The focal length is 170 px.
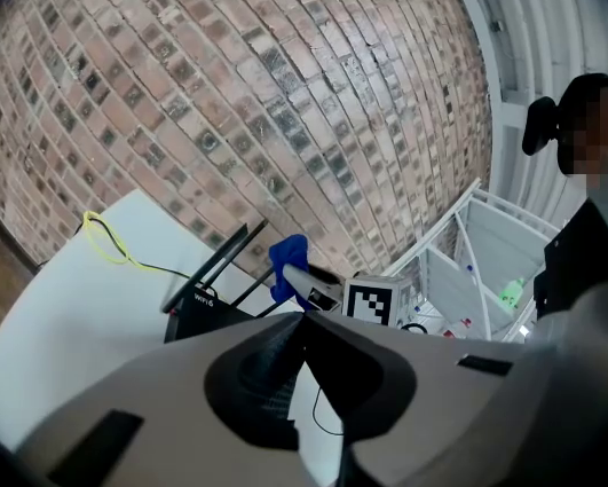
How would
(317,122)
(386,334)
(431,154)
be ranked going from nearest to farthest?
(386,334), (317,122), (431,154)

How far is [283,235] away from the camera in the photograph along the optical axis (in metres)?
0.574

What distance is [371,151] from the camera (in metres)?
0.506

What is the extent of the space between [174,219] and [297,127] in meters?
0.426

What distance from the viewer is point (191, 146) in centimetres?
33.8

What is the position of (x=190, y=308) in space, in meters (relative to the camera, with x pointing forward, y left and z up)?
(0.261, 0.192, -0.116)

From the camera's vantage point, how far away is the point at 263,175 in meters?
0.443

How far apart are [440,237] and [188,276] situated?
136.9cm

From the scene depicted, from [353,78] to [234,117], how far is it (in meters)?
0.356

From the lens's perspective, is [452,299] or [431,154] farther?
[452,299]

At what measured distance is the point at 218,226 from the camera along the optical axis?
478 mm

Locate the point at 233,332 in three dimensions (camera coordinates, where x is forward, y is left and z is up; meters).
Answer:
(0.079, 0.035, -0.045)

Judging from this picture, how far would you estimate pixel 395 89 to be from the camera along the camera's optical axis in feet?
1.319

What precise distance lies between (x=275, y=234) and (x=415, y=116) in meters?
0.679

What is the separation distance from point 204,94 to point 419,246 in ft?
3.522

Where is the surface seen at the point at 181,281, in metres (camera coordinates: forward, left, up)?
(0.327, 0.261, -0.087)

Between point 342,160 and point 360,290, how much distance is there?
0.428 m

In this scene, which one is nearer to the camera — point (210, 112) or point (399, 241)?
point (210, 112)

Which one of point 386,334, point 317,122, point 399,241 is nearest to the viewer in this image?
point 386,334

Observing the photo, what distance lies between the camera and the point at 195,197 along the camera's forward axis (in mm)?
411

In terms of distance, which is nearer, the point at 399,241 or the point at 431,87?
the point at 431,87

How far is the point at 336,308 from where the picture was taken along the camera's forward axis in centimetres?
24.2

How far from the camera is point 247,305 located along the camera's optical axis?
49.5 cm
